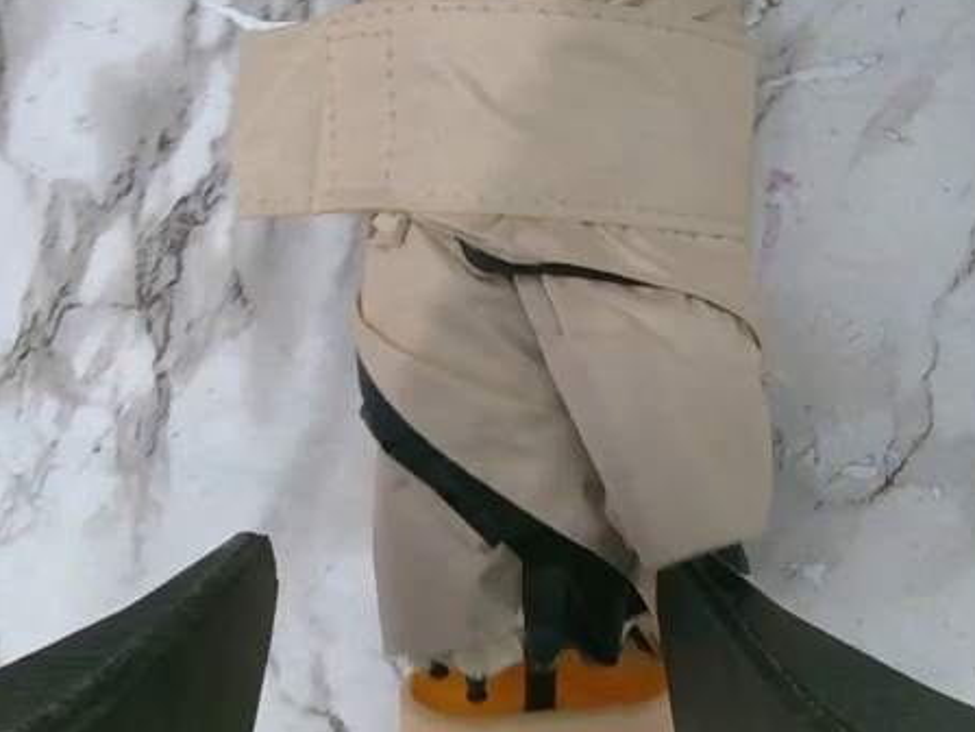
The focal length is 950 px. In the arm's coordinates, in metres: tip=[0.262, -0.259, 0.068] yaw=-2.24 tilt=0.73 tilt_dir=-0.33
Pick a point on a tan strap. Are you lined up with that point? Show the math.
Tan strap: pixel (427, 105)
Going straight down, the gripper lands at: (468, 547)
Offset right in the picture ≈ -0.004 m
Offset up in the picture ≈ 0.067 m
Picture right, in the arm's axes = (cos(yaw), sin(yaw)) = (cos(-2.24), sin(-2.24)) = (-0.620, -0.784)
Picture up, in the arm's axes = (-sin(yaw), cos(yaw)) = (0.784, -0.620)
Move = offset right × picture right + offset up × picture up = -0.004 × (-0.620, -0.784) + 0.067 × (0.784, -0.620) = (0.055, -0.038) m
New position = tip + move = (0.262, -0.259) + (0.055, -0.038) = (0.317, -0.297) m
Length of the move = √(0.055² + (-0.038)²) = 0.067 m
Lined up (within 0.02 m)? 0.067 ≥ 0.02, so no
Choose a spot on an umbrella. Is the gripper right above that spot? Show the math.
Umbrella: pixel (510, 112)
Going straight down, the gripper lands at: (468, 547)
Offset right in the picture ≈ 0.009 m
Offset up in the picture ≈ 0.066 m
Picture right, in the arm's axes = (cos(yaw), sin(yaw)) = (cos(-2.24), sin(-2.24)) = (-0.620, -0.784)
Picture up, in the arm's axes = (-sin(yaw), cos(yaw)) = (0.784, -0.620)
Move = offset right × picture right + offset up × picture up = 0.009 × (-0.620, -0.784) + 0.066 × (0.784, -0.620) = (0.046, -0.048) m
New position = tip + move = (0.262, -0.259) + (0.046, -0.048) = (0.308, -0.307) m
Length of the move = √(0.046² + (-0.048)²) = 0.066 m
Lined up (within 0.02 m)? 0.066 ≥ 0.02, so no
